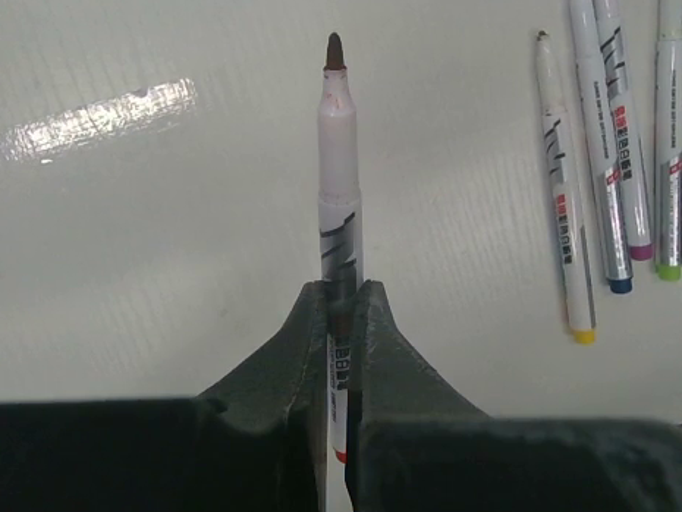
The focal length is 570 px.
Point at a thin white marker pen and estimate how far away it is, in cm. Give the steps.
Location: (558, 138)
Opposite edges: (543, 31), (585, 343)
Apparent span = √((585 − 543)² + (343 − 31)²) = 315 px
Real span ≈ 13.0 cm
Depth = focal length × real span ÷ apparent span = 570 × 13.0 ÷ 315 = 23.5 cm
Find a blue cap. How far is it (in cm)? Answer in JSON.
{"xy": [621, 285], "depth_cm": 23.7}
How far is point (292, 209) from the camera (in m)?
0.214
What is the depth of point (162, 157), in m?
0.202
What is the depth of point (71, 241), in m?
0.203
